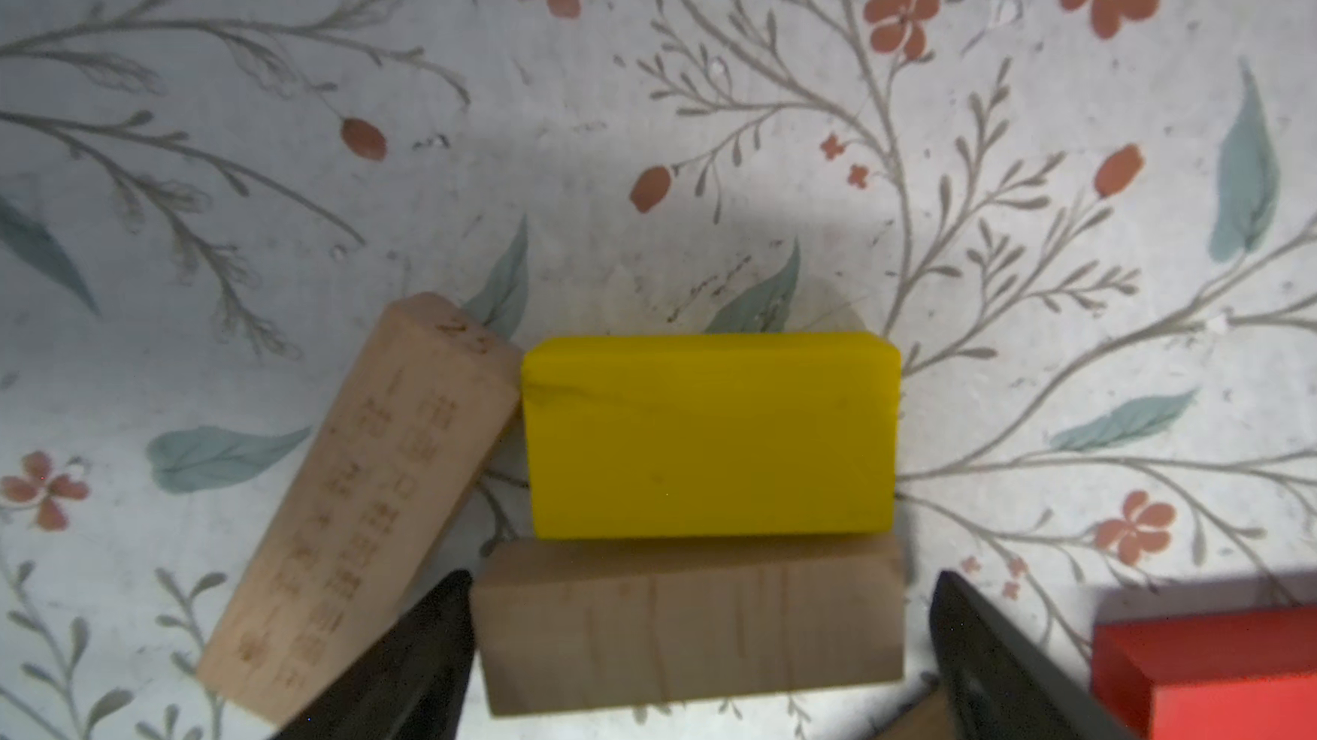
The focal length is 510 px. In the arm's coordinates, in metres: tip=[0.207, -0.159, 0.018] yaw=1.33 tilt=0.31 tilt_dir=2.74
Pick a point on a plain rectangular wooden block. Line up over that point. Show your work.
Plain rectangular wooden block: pixel (687, 643)
Going straight down, the gripper lands at: (701, 597)
Gap right in the image ≈ -0.003 m
Gap up in the image ≈ -0.001 m
Image right, in the arm's axes = (cos(yaw), sin(yaw)) = (cos(1.33), sin(1.33)) = (0.238, 0.971)
Image up, in the arm's axes = (-sin(yaw), cos(yaw)) = (-0.971, 0.238)
Move = gap right × image right + gap up × image up = -0.003 × (0.238, 0.971) + (-0.001) × (-0.971, 0.238) = (0.000, -0.003) m
New position = tip + move = (0.207, -0.159) + (0.000, -0.003) = (0.207, -0.162) m
Length of the move = √(0.000² + (-0.003)²) = 0.003 m
Already lined up (within 0.02 m)? 0.003 < 0.02, so yes
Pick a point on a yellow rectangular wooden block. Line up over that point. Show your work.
Yellow rectangular wooden block: pixel (711, 436)
Going straight down, the gripper lands at: (701, 597)
Gap right in the image ≈ 0.001 m
Gap up in the image ≈ 0.034 m
Image right, in the arm's axes = (cos(yaw), sin(yaw)) = (cos(1.33), sin(1.33)) = (0.238, 0.971)
Image up, in the arm's axes = (-sin(yaw), cos(yaw)) = (-0.971, 0.238)
Move = gap right × image right + gap up × image up = 0.001 × (0.238, 0.971) + 0.034 × (-0.971, 0.238) = (-0.033, 0.009) m
New position = tip + move = (0.207, -0.159) + (-0.033, 0.009) = (0.174, -0.150) m
Length of the move = √((-0.033)² + 0.009²) = 0.034 m
Already lined up (within 0.02 m)? 0.034 ≥ 0.02, so no
